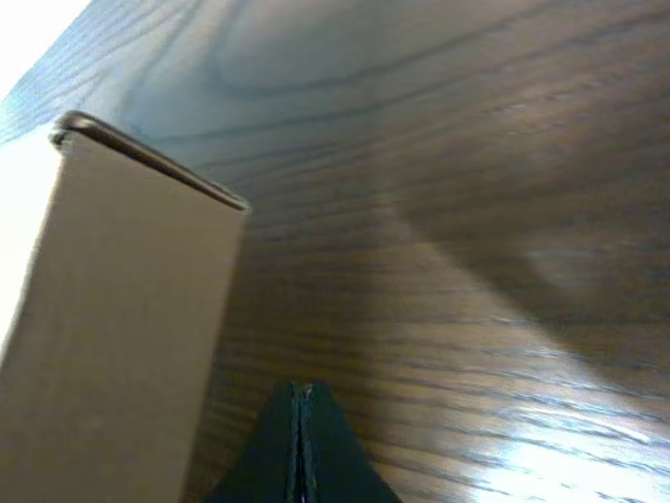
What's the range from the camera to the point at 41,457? The point at 41,457 is at a depth of 7.0 cm.
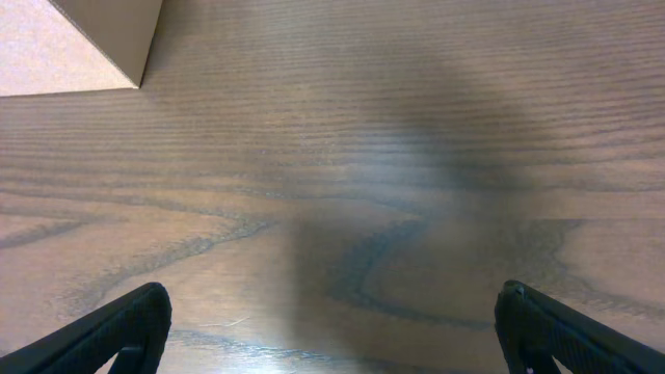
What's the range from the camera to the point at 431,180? The point at 431,180 is at a depth of 18.7 cm.
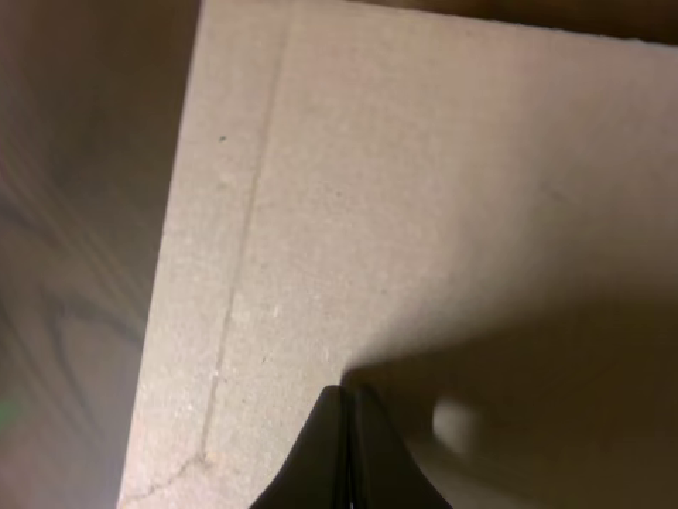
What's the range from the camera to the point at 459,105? The point at 459,105 is at a depth of 8.0 cm.
